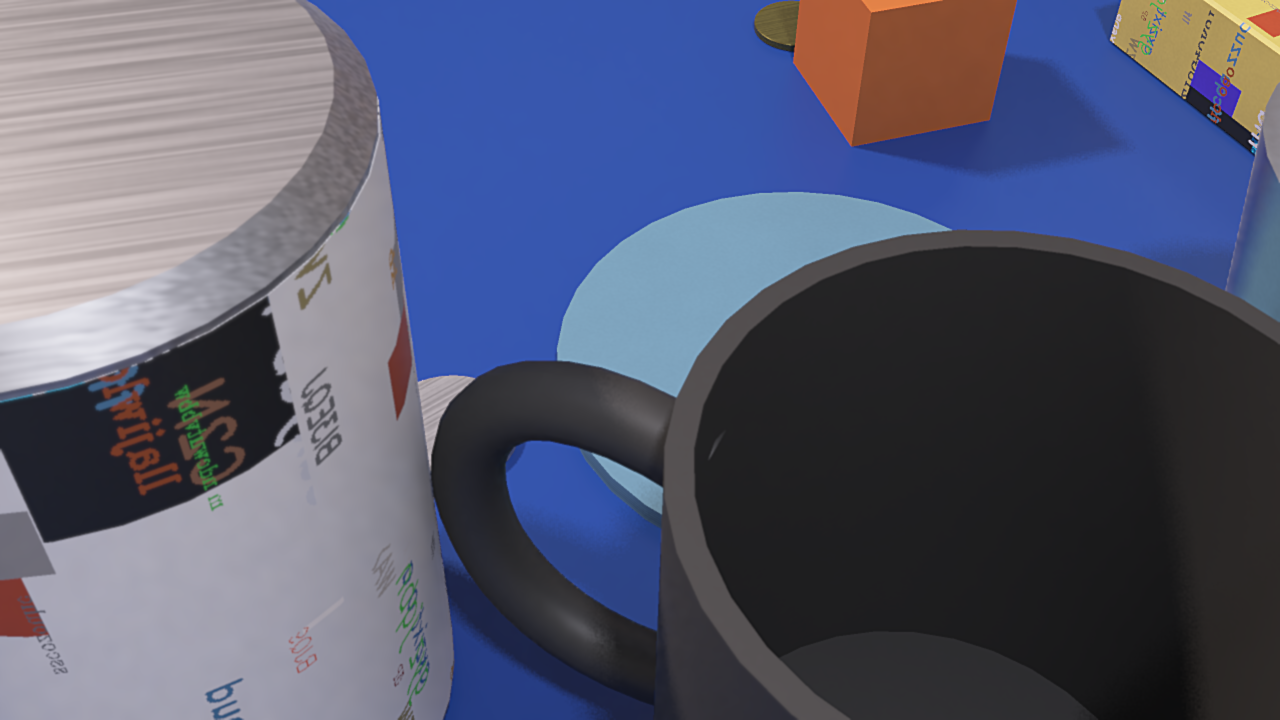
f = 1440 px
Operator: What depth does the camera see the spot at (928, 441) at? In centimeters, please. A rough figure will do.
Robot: 20 cm.
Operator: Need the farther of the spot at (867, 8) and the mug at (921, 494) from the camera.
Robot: The spot at (867, 8).
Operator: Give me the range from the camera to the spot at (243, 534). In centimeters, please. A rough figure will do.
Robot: 15 cm.
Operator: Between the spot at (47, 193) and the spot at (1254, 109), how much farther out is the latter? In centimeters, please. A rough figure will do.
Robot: 18 cm.
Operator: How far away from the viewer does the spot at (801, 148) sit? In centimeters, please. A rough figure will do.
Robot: 32 cm.
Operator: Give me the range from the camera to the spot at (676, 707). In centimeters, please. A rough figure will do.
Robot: 15 cm.
